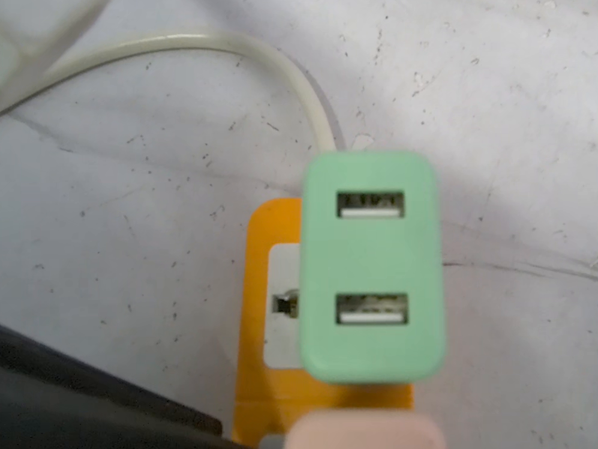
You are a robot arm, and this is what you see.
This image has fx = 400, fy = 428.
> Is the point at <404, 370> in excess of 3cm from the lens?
yes
